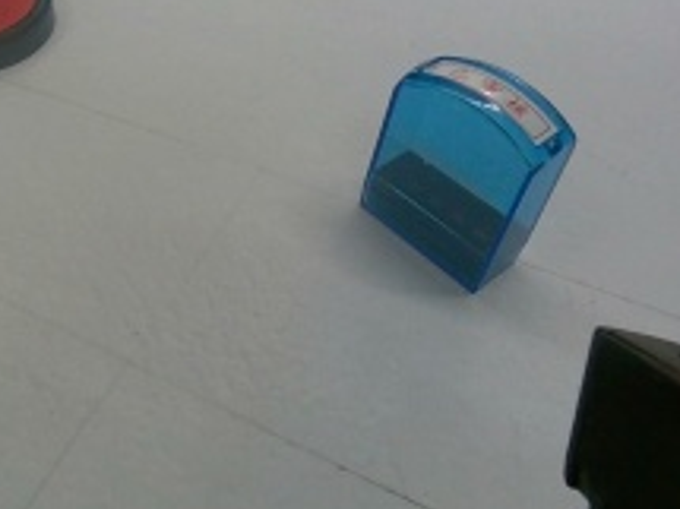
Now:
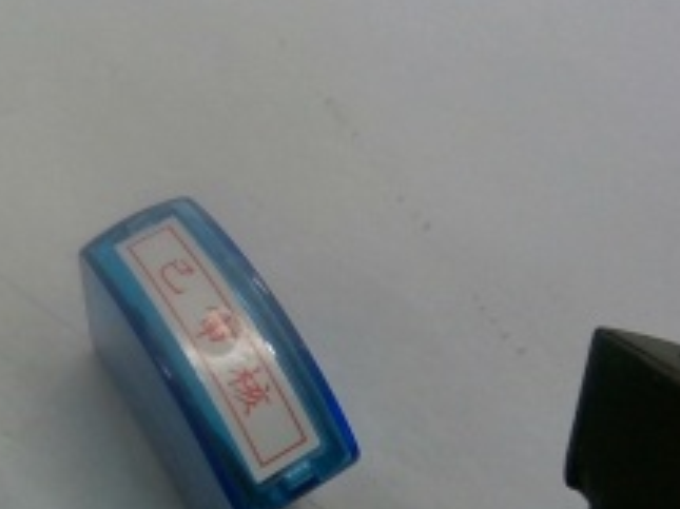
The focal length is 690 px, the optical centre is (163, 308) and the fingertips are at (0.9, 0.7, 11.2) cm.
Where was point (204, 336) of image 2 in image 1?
[487, 90]
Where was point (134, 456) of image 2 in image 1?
[405, 254]
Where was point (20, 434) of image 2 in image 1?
[330, 252]
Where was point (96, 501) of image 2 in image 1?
[391, 279]
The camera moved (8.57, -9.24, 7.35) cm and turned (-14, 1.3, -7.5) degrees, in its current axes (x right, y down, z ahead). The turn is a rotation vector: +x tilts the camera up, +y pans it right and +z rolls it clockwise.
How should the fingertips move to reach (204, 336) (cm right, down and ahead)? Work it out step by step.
Match in image 1: (487, 90)
Lens distortion: small
Without the rotation = (487, 90) rotated by (14, -1.3, 7.5) degrees = (542, -60)
Parallax in y = -60 - 336 = -396 px
Pixels from centre = -60 - 308 = -368 px
Depth = (focal length × move down - pixels from centre × move ahead) / parallax = (690 × (-9.24) - (-368) × 7.35) / (-396) = (-6375.6 - (-2704.8)) / (-396) = -3670.8 / (-396) = 9.3 cm
Right of the camera = (x - centre x) × depth / focal length = (204 - 163) × 9.3 / 690 = 0.6 cm
Down from the camera = (y - centre y) × depth / focal length = (336 - 308) × 9.3 / 690 = 0.4 cm
Offset = (right, down, depth) - fingertips = (0.6, 0.4, 9.3) - (0.9, 0.7, 11.2) = (-0.3, -0.3, -1.9) cm
Between the fingers? yes
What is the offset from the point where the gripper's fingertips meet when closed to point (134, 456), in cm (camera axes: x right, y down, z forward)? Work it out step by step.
Match in image 1: (405, 254)
Lens distortion: small
Without the rotation = (405, 254) rotated by (14, -1.3, 7.5) degrees = (414, 112)
Parallax in y = 112 - 456 = -344 px
Pixels from centre = 112 - 308 = -196 px
Depth = (focal length × move down - pixels from centre × move ahead) / parallax = (690 × (-9.24) - (-196) × 7.35) / (-344) = (-6375.6 - (-1440.6)) / (-344) = -4935 / (-344) = 14.3 cm
Right of the camera = (x - centre x) × depth / focal length = (134 - 163) × 14.3 / 690 = -0.6 cm
Down from the camera = (y - centre y) × depth / focal length = (456 - 308) × 14.3 / 690 = 3.1 cm
Offset = (right, down, depth) - fingertips = (-0.6, 3.1, 14.3) - (0.9, 0.7, 11.2) = (-1.5, 2.4, 3.1) cm
Between the fingers? no
